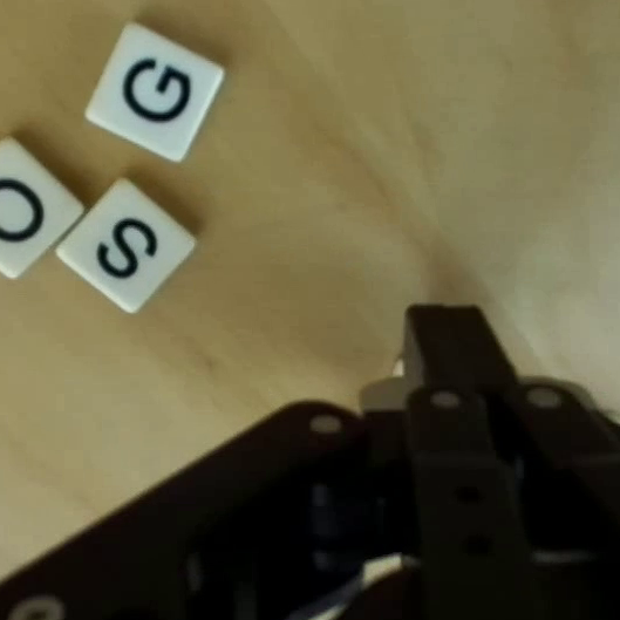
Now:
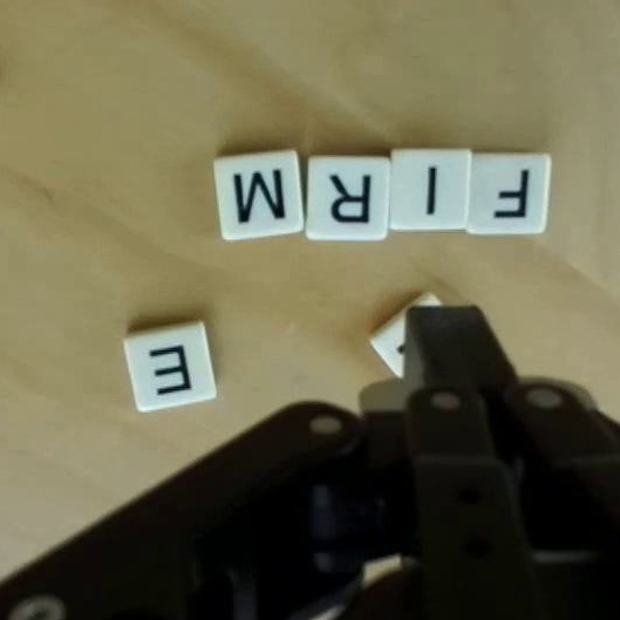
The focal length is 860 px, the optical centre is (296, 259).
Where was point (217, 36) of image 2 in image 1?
[440, 252]
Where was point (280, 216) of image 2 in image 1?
hidden
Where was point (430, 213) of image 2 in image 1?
hidden
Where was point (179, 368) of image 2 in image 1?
hidden
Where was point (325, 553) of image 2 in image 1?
on the gripper
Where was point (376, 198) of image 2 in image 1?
hidden
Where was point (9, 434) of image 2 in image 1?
hidden
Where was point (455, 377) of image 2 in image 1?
on the gripper
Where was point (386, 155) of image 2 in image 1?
hidden
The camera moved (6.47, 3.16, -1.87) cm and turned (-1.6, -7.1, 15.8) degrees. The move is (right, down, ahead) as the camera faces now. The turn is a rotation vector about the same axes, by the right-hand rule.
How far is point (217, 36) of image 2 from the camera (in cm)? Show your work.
In image 1: (440, 252)
Lens distortion: small
With the camera's turn undone = (440, 252) rotated by (1.6, 7.1, -15.8) degrees = (540, 173)
Parallax in x = 540 - 217 = 323 px
Pixels from centre = 540 - 296 = 244 px
Depth = (focal length · move right - pixels from centre · move ahead) / parallax = (860 · 6.47 - 244 · (-1.87)) / 323 = (5564.2 - (-456.28)) / 323 = 6020.48 / 323 = 18.6 cm
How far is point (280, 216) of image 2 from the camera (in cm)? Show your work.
In image 1: hidden, so can't triangulate
Depth ≈ 19.3 cm
